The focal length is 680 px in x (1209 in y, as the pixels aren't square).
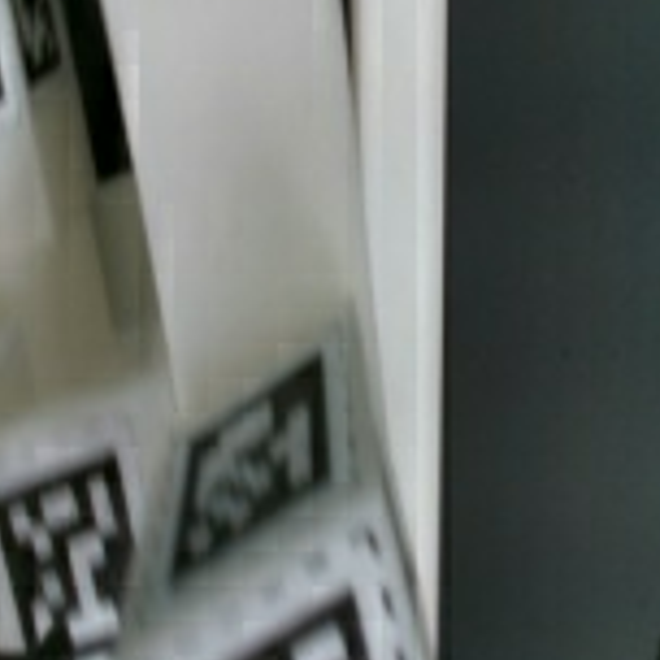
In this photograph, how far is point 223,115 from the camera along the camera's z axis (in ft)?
0.309

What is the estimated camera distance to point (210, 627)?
74 mm

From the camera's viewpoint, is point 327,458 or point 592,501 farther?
point 592,501

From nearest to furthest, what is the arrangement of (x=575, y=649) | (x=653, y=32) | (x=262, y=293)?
(x=262, y=293) < (x=653, y=32) < (x=575, y=649)

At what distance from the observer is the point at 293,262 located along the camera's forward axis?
0.324 ft

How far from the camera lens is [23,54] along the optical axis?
0.164 meters

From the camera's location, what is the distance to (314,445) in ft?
0.275

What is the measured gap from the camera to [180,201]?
9.6cm

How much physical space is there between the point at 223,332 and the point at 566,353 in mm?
145

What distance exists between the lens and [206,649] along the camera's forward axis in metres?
0.075

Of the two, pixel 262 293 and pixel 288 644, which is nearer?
pixel 288 644

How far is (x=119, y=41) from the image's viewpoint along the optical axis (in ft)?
0.300

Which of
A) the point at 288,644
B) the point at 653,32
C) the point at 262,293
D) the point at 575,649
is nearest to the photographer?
the point at 288,644

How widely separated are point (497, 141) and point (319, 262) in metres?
0.115

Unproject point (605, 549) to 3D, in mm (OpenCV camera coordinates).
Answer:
(91, 41, 229)

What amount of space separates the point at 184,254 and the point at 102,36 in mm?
109

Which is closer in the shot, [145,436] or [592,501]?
[145,436]

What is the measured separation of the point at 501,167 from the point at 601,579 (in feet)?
0.292

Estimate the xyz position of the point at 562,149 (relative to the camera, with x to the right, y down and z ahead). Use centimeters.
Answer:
(6.8, -3.0, 20.2)

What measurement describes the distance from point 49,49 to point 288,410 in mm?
118

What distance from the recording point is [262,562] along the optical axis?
0.244 feet

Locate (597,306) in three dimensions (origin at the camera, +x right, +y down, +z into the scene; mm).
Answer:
(82, -4, 212)
